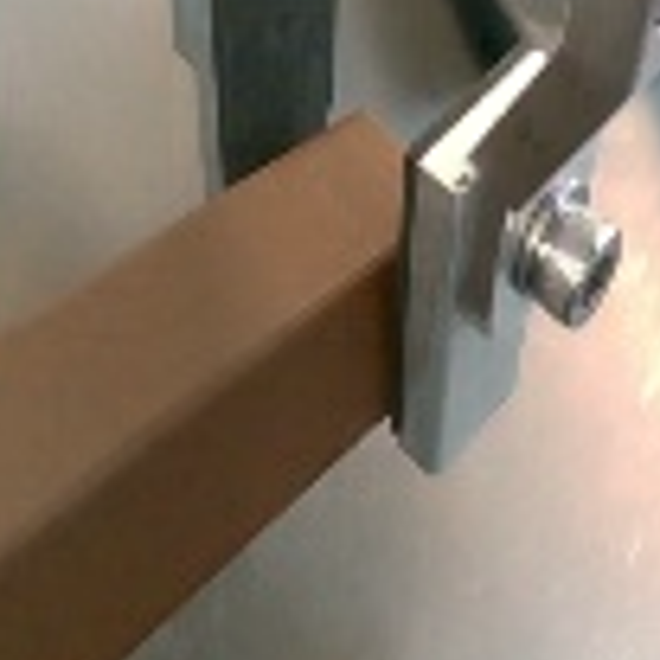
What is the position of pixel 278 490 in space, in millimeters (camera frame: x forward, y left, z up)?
(133, 7, -16)

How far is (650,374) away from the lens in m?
0.22

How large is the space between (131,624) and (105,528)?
14 mm

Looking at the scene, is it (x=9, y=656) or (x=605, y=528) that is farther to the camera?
(x=605, y=528)

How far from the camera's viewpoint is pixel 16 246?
0.23 metres

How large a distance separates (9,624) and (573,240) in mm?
74

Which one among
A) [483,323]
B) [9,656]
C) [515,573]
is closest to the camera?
[9,656]

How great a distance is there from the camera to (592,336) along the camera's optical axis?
22.2 centimetres

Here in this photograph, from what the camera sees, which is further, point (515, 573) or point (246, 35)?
point (515, 573)

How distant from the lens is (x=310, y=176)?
141mm

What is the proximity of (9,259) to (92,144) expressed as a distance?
0.03 meters

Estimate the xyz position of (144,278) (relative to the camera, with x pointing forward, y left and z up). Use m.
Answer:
(0.124, 0.023, 0.004)

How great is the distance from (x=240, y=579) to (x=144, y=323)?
0.252 ft

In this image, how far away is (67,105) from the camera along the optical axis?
0.26 metres

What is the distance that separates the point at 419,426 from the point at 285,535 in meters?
0.06

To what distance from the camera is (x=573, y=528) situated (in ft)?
0.64

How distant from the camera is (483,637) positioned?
0.599 feet

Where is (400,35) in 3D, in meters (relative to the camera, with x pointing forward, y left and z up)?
(0.274, -0.018, 0.058)

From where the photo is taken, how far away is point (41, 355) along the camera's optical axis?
114mm

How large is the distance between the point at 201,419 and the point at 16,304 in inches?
4.63

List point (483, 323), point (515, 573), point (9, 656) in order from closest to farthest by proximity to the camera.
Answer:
point (9, 656) → point (483, 323) → point (515, 573)

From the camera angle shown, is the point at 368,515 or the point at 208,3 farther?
the point at 368,515

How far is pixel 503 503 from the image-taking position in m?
0.20
